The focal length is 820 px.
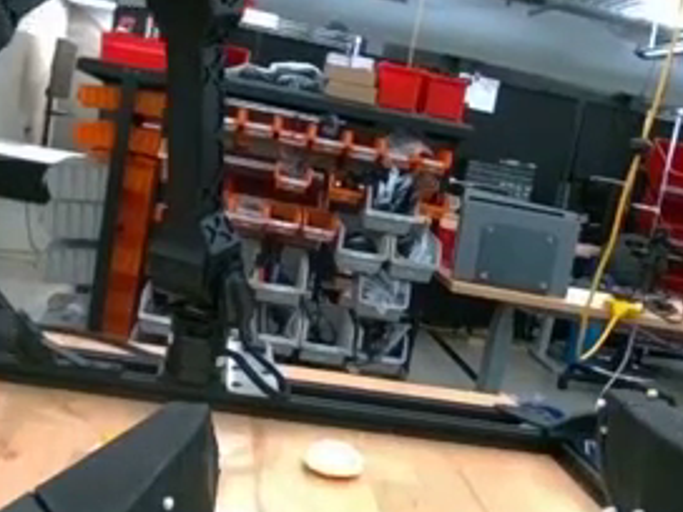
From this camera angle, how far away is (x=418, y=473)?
0.692m

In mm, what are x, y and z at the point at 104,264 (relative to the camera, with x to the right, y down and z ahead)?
(-772, 30, 2627)

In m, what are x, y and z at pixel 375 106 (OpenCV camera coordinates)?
(0.098, -0.434, 2.390)

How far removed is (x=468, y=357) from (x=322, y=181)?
5.094ft

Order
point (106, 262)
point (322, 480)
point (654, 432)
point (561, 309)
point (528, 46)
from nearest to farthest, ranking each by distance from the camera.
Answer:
point (654, 432) < point (322, 480) < point (561, 309) < point (106, 262) < point (528, 46)

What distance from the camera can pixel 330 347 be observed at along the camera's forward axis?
7.983 feet

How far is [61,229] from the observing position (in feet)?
9.360

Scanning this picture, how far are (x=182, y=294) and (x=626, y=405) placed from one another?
0.665 metres

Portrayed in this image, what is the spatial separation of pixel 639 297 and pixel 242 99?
4.604ft

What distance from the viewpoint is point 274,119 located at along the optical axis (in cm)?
241.9

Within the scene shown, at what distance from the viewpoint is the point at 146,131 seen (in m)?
2.544

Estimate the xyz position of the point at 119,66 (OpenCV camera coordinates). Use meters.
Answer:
(-0.693, -0.588, 2.535)

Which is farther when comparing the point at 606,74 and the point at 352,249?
the point at 606,74

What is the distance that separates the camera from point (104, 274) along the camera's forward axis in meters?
2.628

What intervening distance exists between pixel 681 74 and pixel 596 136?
1163 mm

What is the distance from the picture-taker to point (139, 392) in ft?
2.404

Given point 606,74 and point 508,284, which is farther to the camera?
point 606,74

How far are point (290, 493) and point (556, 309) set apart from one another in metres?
1.862

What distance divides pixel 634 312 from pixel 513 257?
0.377 m

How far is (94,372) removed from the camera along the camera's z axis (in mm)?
731

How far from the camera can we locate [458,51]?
5097 millimetres

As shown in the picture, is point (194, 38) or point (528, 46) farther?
point (528, 46)

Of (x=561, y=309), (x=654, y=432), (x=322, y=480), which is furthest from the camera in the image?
(x=561, y=309)
